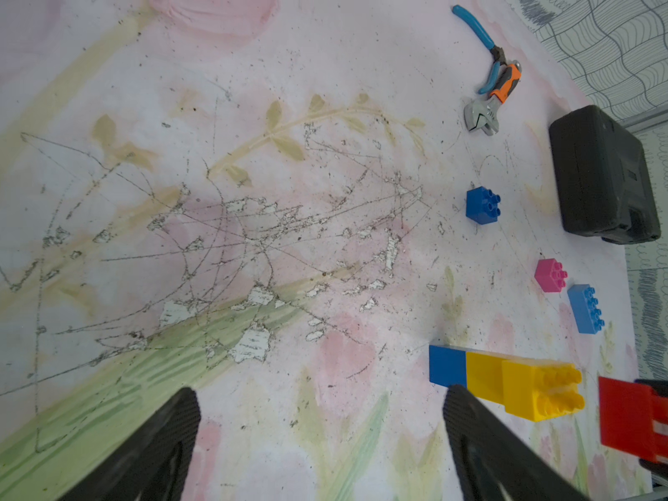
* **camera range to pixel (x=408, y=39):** 0.329m
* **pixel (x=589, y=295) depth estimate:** 0.438m
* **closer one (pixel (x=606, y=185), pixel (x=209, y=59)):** Pixel (x=209, y=59)
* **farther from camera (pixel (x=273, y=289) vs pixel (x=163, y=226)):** Pixel (x=273, y=289)
